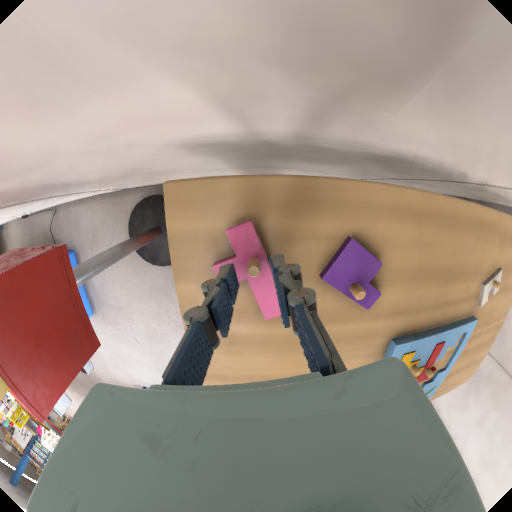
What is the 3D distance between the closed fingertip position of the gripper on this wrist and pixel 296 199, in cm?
9.3

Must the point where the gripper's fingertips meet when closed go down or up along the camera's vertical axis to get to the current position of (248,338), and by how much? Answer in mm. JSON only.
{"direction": "down", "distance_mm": 86}

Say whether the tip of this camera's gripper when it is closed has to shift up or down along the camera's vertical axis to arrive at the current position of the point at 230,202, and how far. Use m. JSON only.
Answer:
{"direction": "up", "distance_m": 0.074}

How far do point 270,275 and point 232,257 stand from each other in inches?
1.69

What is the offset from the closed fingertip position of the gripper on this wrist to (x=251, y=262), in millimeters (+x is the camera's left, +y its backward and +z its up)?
(2, -26, 15)

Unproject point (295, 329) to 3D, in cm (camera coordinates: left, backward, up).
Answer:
(-2.3, -11.2, -4.2)

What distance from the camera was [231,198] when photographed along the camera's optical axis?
0.655 ft

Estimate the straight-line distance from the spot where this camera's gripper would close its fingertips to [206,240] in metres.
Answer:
0.08

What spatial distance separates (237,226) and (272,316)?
0.11 metres

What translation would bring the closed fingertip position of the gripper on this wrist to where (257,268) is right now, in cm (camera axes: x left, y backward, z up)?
(-0.4, -2.1, 0.9)

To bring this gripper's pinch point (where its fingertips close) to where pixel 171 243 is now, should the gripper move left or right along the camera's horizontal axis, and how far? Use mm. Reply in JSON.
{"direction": "left", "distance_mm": 91}

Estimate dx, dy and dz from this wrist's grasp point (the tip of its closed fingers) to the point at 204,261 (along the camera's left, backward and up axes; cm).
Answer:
(5.4, -5.2, 1.5)

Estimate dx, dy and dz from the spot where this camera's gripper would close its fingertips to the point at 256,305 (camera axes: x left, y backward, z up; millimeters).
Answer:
(-3, -69, -37)

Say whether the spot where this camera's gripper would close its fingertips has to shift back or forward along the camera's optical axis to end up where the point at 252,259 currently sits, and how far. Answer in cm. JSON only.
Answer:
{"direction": "forward", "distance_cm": 3.3}

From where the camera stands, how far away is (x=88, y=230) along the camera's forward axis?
41.07 inches

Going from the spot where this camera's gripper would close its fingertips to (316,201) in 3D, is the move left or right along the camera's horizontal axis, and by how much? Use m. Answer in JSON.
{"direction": "right", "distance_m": 0.063}

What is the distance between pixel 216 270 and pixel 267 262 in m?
0.05

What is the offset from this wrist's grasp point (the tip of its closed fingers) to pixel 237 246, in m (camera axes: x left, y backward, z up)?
(0.016, -0.034, 0.030)

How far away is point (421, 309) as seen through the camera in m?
0.24

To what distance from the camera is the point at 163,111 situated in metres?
0.10
